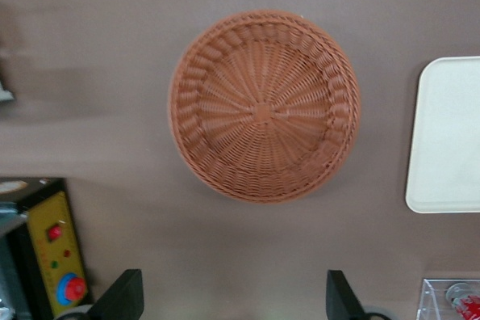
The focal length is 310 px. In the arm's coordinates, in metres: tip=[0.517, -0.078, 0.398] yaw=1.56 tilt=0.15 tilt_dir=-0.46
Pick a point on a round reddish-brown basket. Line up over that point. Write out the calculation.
Round reddish-brown basket: at (264, 99)
Spot straight below the gripper: (266, 137)
Error right in the image ≈ -0.004 m
Error up in the image ≈ 0.063 m
Image right, in the arm's axes = (cos(yaw), sin(yaw)) = (cos(1.56), sin(1.56)) = (0.011, 1.000)
Image up, in the arm's axes = (-sin(yaw), cos(yaw)) = (-1.000, 0.011)
Move = error right × image right + error up × image up = -0.004 × (0.011, 1.000) + 0.063 × (-1.000, 0.011) = (-0.063, -0.003) m
Goal = tip + move = (0.517, -0.078) + (-0.063, -0.003) = (0.454, -0.081) m
Length of the move = √((-0.063)² + (-0.003)²) = 0.063 m
Lined up already (within 0.02 m)? 0.063 ≥ 0.02, so no
